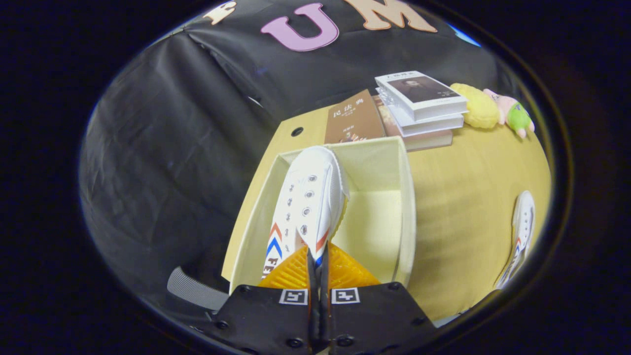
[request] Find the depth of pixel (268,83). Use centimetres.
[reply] Looks like 65.2 cm.
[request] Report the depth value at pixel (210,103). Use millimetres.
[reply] Estimated at 541 mm.
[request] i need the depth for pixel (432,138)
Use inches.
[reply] I'd estimate 11.3 in.
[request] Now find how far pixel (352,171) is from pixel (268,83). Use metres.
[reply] Around 0.763 m, point to point.
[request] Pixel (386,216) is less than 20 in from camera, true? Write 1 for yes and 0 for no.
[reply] 1
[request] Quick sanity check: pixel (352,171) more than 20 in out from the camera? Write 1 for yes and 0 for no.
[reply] 0
